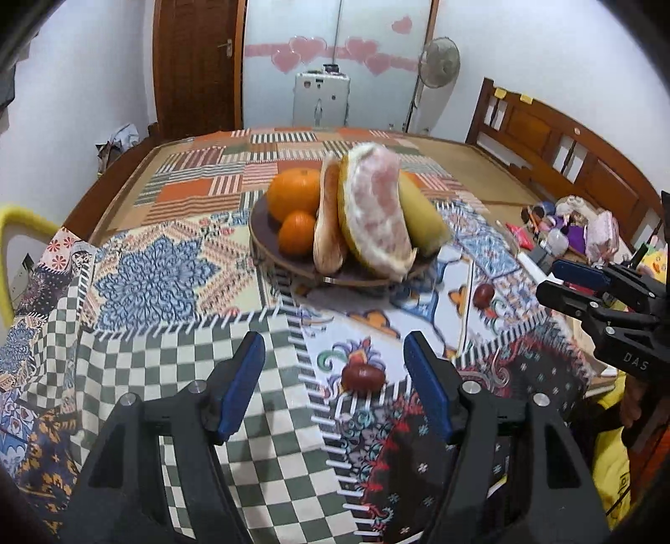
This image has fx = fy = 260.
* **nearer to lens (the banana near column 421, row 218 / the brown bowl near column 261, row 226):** The banana.
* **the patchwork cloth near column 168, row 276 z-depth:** 8.2 inches.
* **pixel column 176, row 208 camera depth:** 23.2 inches.
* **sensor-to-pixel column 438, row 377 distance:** 3.1 inches.
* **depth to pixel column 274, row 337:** 7.0 inches.
